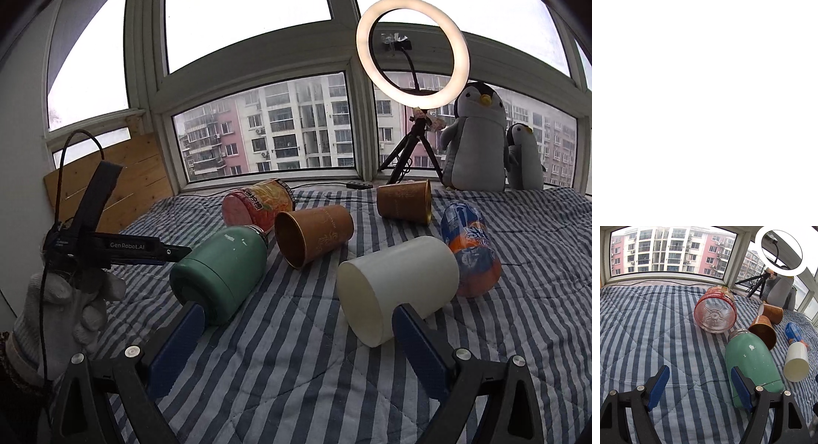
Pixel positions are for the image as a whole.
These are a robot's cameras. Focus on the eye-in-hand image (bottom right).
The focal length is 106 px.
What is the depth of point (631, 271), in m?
0.38
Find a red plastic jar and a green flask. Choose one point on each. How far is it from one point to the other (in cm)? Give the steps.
Red plastic jar: at (716, 312), depth ≈ 19.1 cm
Green flask: at (751, 360), depth ≈ 11.9 cm
Difference across the image ≈ 8.3 cm
Depth difference = 19.1 - 11.9 = 7.2 cm
Distance = √(difference across the image² + depth difference²) = √(8.3² + 7.2²) = 11.0 cm
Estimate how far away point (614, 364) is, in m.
0.13
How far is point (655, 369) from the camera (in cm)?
14.8
